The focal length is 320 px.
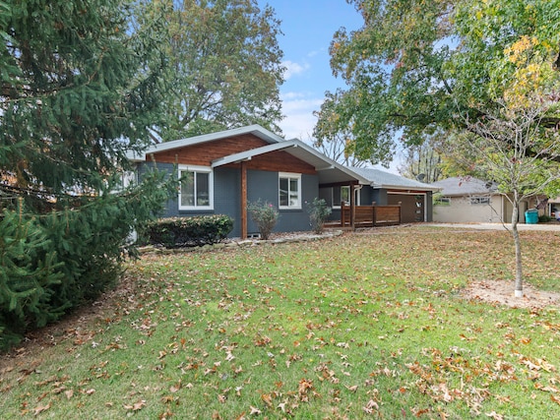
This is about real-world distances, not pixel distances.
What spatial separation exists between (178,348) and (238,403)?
128cm

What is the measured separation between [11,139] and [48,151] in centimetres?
49

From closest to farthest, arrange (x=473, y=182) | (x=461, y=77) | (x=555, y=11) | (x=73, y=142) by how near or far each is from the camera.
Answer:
(x=73, y=142) → (x=555, y=11) → (x=461, y=77) → (x=473, y=182)

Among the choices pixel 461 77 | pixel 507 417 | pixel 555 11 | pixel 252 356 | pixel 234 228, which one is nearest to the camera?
pixel 507 417

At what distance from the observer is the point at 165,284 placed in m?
6.27

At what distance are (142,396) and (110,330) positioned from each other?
1728 millimetres

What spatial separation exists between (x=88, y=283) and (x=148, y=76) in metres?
3.38

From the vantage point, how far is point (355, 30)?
12535mm

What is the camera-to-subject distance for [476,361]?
3282mm

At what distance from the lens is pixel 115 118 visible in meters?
4.85

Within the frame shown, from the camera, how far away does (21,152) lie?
3.95m

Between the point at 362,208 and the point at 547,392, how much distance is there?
15589 mm

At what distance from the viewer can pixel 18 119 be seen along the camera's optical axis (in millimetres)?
3924

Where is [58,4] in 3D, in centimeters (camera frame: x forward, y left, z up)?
(394, 262, 244)

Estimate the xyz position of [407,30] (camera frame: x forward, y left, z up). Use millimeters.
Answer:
(9726, -3904, 5453)

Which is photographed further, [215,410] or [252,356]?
[252,356]

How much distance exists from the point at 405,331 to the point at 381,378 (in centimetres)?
111

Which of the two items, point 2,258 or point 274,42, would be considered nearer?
point 2,258

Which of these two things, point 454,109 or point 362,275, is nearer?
point 362,275

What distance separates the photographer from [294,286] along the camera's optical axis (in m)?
6.11

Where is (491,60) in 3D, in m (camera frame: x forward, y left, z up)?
(7.75, -5.19, 3.66)

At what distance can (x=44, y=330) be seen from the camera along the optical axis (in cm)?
445

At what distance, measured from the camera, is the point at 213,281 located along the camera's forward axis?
254 inches
